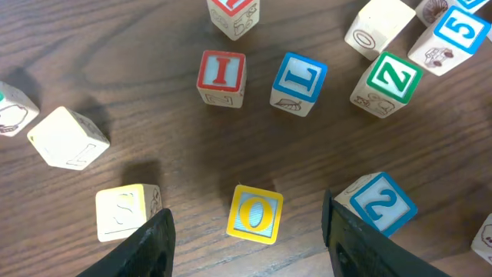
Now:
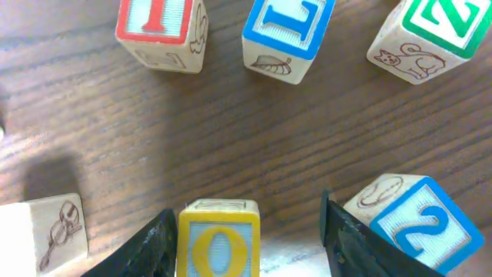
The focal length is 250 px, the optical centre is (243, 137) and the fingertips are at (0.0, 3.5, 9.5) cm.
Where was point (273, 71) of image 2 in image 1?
[289, 108]
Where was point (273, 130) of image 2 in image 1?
[288, 147]
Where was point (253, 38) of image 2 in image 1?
[279, 89]
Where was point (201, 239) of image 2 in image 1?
[246, 204]
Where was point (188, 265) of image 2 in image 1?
[236, 219]
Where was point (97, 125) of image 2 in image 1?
[171, 140]
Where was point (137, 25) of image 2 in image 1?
[210, 80]
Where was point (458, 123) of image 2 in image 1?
[410, 144]
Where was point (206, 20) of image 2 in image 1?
[246, 76]
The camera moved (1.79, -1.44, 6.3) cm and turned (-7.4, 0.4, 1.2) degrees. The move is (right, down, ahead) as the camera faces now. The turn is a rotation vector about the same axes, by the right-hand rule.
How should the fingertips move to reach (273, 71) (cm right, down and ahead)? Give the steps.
In image 1: (289, 108)
Lens distortion: small
Without the rotation = (289, 108) rotated by (7.4, -0.4, -1.2) degrees = (287, 74)
Disparity in x = 287 - 273 = 14 px
Pixels from centre = 287 - 243 = 44 px
Depth = (focal length * move right - pixels from centre * move ahead) / disparity = (250 * 1.79 - 44 * 6.3) / 14 = (447.5 - 277.2) / 14 = 170.3 / 14 = 12.2 cm
Right of the camera = (x - centre x) * depth / focal length = (273 - 243) * 12.2 / 250 = 1.5 cm
Down from the camera = (y - centre y) * depth / focal length = (71 - 137) * 12.2 / 250 = -3.2 cm
Offset = (right, down, depth) - fingertips = (1.5, -3.2, 12.2) - (0.0, 3.5, 9.5) = (1.5, -6.7, 2.7) cm
Between the fingers? no
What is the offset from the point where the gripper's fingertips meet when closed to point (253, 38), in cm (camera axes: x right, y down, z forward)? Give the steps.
In image 1: (279, 89)
Lens distortion: small
Without the rotation = (279, 89) rotated by (7.4, -0.4, -1.2) degrees = (277, 54)
Disparity in x = 277 - 253 = 24 px
Pixels from centre = 277 - 243 = 34 px
Depth = (focal length * move right - pixels from centre * move ahead) / disparity = (250 * 1.79 - 34 * 6.3) / 24 = (447.5 - 214.2) / 24 = 233.3 / 24 = 9.7 cm
Right of the camera = (x - centre x) * depth / focal length = (253 - 243) * 9.7 / 250 = 0.4 cm
Down from the camera = (y - centre y) * depth / focal length = (38 - 137) * 9.7 / 250 = -3.8 cm
Offset = (right, down, depth) - fingertips = (0.4, -3.8, 9.7) - (0.0, 3.5, 9.5) = (0.4, -7.3, 0.2) cm
Between the fingers? no
